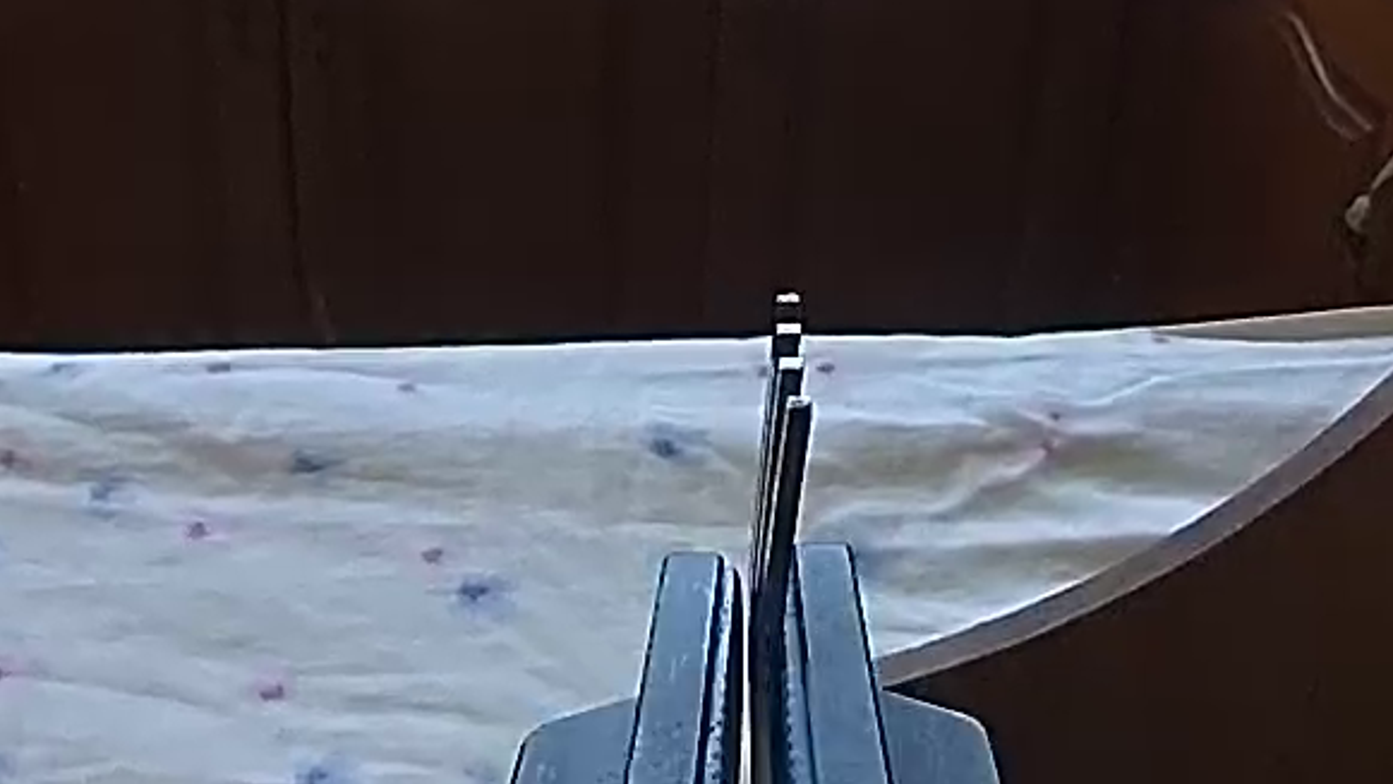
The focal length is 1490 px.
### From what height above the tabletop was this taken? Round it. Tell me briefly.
The camera is at 10 inches.

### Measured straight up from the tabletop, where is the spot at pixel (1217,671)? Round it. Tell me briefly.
Its height is 6 inches.

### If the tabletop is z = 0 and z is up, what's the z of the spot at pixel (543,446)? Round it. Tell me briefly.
It's 0 inches up.

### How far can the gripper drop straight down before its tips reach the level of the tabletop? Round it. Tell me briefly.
The drop is 6 inches.

